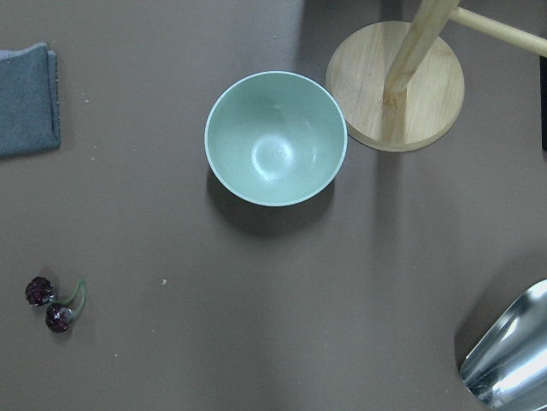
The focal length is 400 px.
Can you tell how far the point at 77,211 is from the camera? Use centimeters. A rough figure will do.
42 centimeters.
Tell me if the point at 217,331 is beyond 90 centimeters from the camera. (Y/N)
N.
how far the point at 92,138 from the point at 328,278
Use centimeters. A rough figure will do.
30 centimeters.
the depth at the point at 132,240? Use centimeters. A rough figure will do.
41 centimeters.
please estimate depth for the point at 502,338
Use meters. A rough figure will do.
0.36 meters.
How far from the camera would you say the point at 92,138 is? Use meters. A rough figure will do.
0.43 meters.
